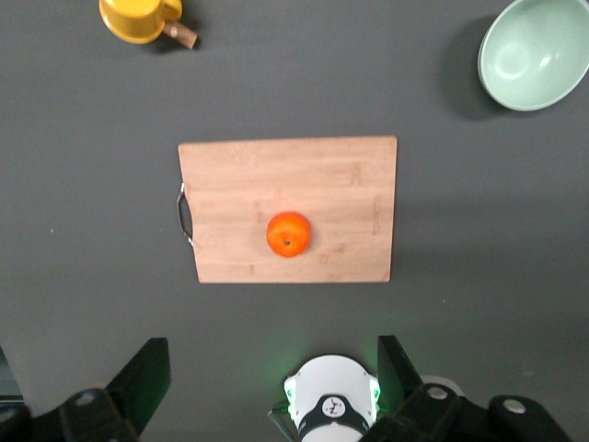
To pick up the orange, how wide is it across, in cm? Leave out the unit.

6.4

will need to grip the wooden cutting board, how wide is it
(in cm) Leave out the unit.

32.3

